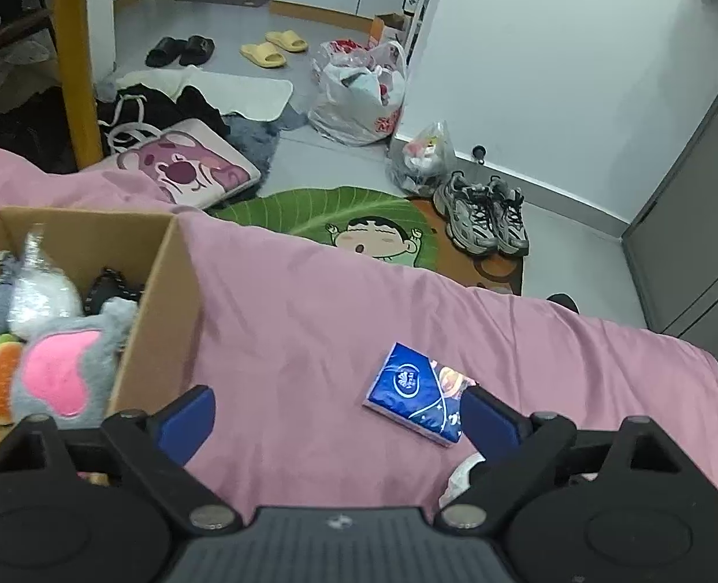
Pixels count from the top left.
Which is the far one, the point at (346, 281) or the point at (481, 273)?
The point at (481, 273).

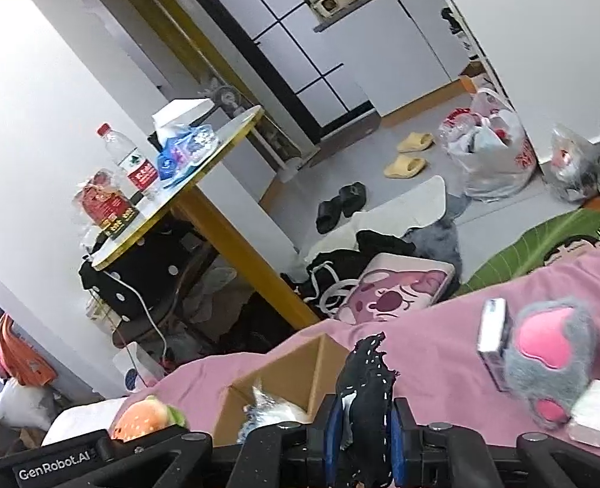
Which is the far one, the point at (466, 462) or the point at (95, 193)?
The point at (95, 193).

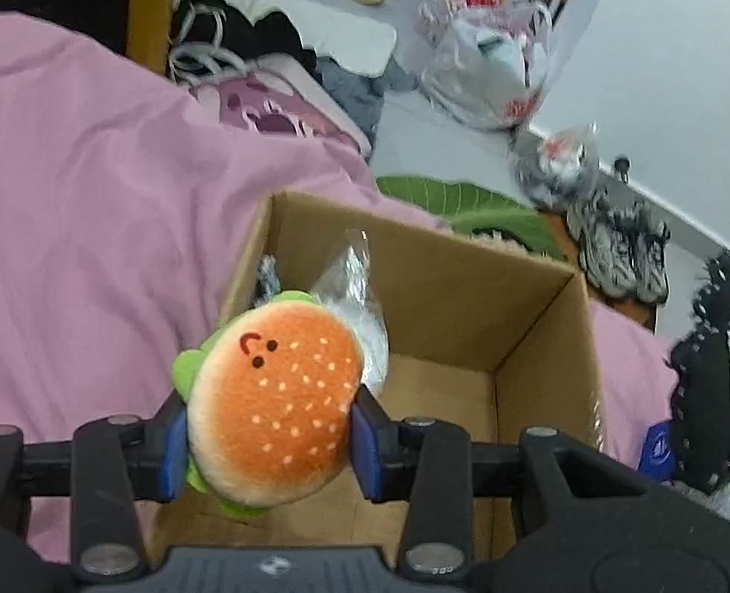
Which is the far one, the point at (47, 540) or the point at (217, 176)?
The point at (217, 176).

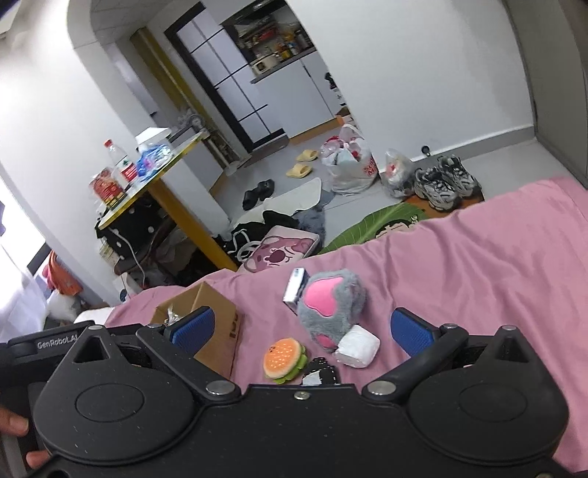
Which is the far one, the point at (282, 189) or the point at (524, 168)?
The point at (282, 189).

